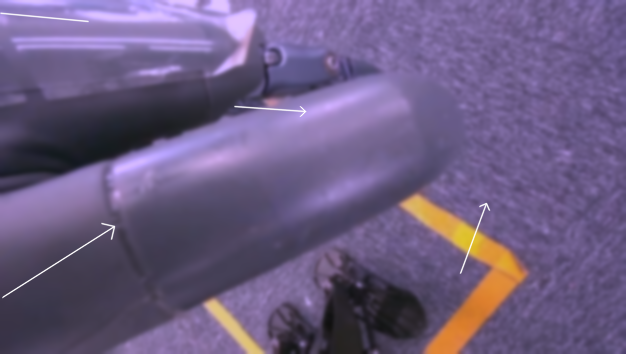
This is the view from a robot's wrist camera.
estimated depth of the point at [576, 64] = 190 millimetres
